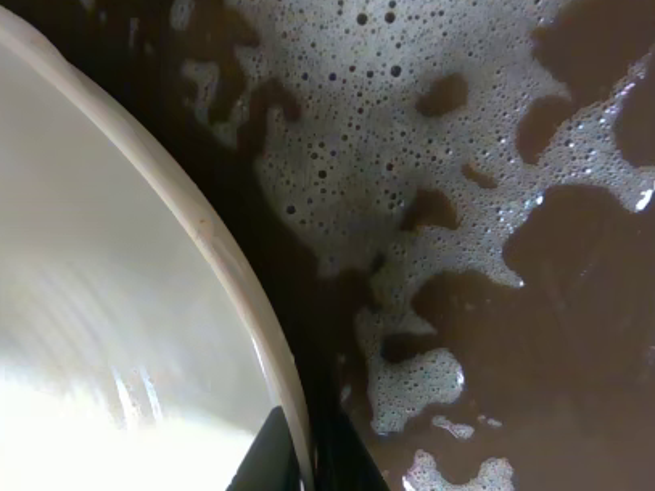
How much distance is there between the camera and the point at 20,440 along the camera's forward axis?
120 millimetres

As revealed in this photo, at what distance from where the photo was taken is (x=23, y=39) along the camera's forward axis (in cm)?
8.5

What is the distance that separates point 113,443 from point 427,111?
0.314 feet

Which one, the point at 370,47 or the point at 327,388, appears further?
the point at 327,388

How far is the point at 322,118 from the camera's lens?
0.253ft

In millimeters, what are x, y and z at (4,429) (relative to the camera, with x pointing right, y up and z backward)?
(-77, -44, -121)

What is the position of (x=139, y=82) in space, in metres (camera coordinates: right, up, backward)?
(-0.031, 0.026, -0.083)

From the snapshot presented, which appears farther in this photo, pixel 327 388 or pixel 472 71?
pixel 327 388

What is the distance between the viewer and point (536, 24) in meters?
0.066

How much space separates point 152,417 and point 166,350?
0.69 inches

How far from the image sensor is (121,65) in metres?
0.083

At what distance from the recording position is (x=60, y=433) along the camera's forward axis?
11.7 cm

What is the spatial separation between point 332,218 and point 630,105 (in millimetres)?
43

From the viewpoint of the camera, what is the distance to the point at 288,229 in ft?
0.279

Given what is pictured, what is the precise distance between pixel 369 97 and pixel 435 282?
0.030m

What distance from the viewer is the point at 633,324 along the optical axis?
7.5 cm

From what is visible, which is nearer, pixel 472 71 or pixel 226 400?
pixel 472 71

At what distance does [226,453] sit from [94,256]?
47mm

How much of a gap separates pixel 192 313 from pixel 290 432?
0.029 metres

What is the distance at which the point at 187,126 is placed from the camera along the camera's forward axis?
8.4 cm

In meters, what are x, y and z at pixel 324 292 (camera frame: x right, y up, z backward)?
(-0.001, -0.008, -0.087)
